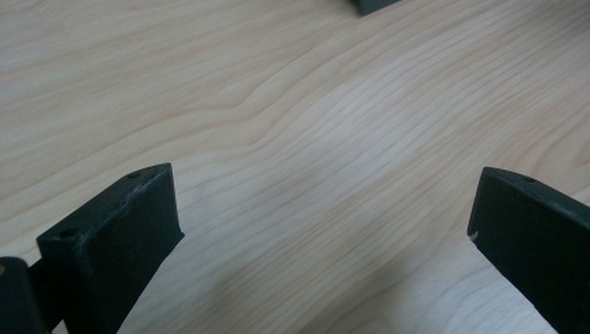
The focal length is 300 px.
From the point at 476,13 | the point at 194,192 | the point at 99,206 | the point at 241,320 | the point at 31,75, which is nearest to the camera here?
the point at 99,206

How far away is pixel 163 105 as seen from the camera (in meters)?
0.158

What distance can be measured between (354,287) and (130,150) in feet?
0.391

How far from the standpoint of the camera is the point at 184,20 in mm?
191

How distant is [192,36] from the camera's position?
0.601ft

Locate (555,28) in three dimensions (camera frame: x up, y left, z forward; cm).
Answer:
(8.6, -16.2, 18.7)

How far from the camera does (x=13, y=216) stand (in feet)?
0.425

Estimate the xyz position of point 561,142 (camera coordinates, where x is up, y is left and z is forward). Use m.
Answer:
(0.012, -0.131, 0.147)

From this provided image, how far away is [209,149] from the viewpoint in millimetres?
145

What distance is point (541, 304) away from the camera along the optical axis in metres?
0.070

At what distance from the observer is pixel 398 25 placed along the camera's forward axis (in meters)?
0.188

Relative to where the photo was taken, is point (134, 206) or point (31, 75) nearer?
point (134, 206)

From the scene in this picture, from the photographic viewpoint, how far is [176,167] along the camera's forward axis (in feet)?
0.461

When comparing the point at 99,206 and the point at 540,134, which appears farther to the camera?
the point at 540,134

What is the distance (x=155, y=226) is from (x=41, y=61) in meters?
0.166

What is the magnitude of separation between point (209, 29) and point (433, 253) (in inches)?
6.88

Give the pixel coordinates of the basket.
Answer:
[373, 4]

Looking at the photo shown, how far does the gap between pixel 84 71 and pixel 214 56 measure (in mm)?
74
